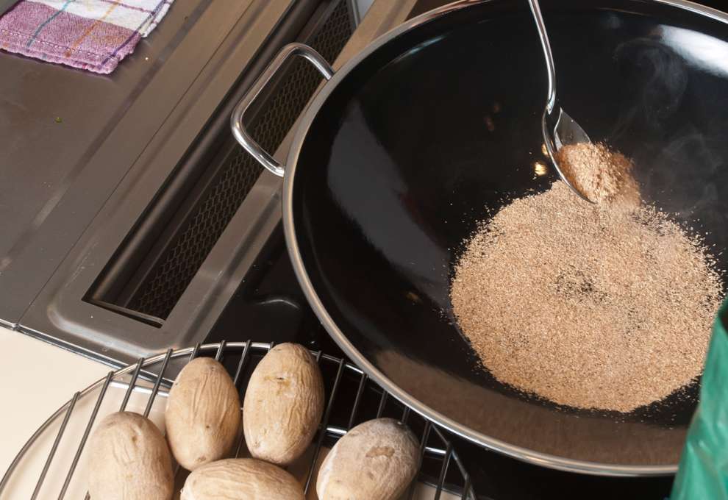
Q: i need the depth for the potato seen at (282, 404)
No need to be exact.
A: Around 614 mm.
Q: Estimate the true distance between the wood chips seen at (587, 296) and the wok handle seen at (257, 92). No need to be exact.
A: Approximately 251 mm.
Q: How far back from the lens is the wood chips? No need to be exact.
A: I'd say 715 mm.
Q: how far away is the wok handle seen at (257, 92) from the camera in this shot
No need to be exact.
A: That's 697 mm.
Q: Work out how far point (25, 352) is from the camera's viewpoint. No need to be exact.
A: Estimated at 710 mm.
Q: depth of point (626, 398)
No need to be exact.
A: Its depth is about 651 mm.
